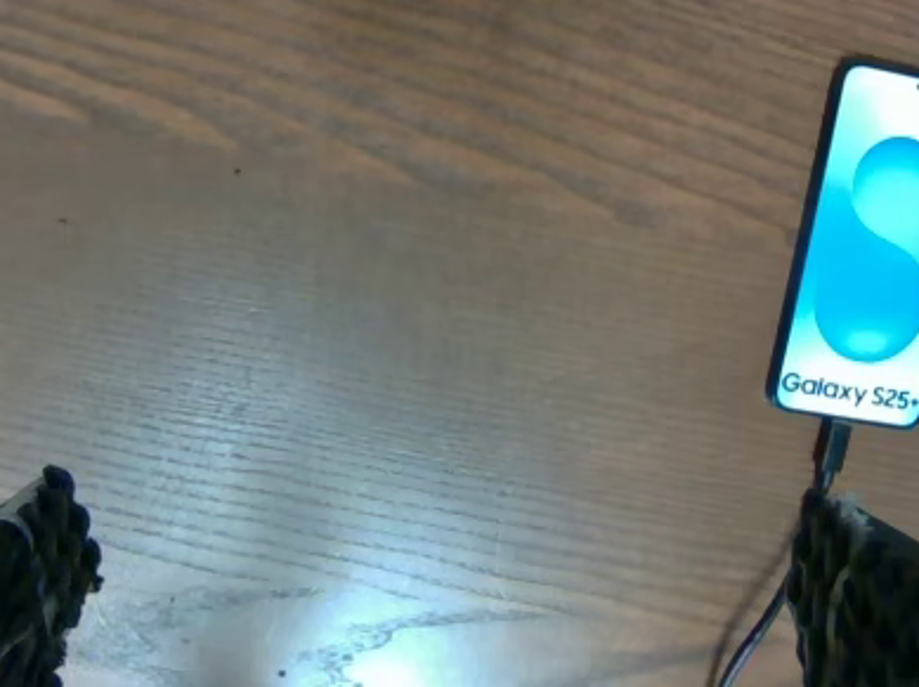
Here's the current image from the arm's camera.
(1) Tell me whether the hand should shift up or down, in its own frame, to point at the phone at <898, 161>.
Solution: down
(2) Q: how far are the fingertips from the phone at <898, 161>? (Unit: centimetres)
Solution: roughly 32.5 centimetres
